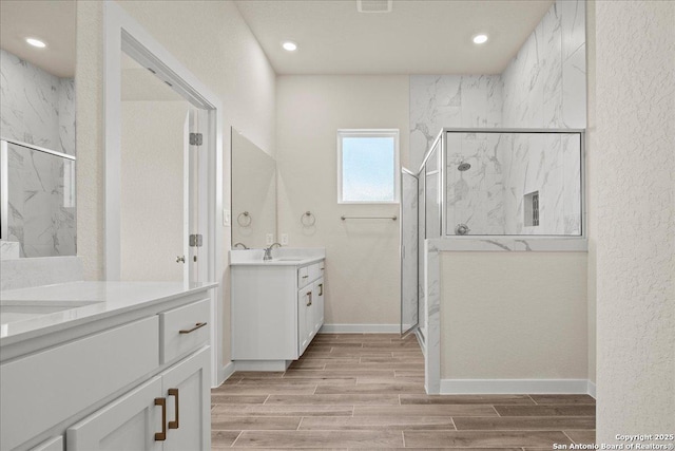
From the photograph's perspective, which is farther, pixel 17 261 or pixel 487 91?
pixel 487 91

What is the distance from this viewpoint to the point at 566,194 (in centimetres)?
315

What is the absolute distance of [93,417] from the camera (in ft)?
2.87

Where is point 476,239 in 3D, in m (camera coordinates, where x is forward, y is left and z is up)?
(2.79, -0.85, -0.08)

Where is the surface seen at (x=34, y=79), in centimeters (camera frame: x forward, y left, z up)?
(138, 92, 44)

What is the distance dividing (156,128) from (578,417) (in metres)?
3.34

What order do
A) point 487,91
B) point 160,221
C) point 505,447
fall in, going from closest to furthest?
point 505,447 → point 160,221 → point 487,91

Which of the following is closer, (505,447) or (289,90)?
(505,447)

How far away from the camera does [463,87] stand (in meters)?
4.86

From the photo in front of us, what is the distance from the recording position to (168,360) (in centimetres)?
118

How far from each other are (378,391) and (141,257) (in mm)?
1972

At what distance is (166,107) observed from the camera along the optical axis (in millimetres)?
3449

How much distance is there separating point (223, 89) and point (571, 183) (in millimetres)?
2507

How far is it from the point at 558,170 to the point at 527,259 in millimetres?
898

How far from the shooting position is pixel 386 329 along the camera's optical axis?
4.80 meters

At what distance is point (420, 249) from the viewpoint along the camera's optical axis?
161 inches

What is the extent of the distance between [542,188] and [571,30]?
1.13m

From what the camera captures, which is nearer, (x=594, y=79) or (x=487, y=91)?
(x=594, y=79)

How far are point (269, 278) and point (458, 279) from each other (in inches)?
53.9

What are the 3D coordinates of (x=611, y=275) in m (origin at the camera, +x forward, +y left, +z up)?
(1.40, -0.85, -0.15)

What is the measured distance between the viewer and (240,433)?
2262mm

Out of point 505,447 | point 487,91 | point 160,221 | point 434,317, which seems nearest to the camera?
point 505,447

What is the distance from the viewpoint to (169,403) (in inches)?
45.9
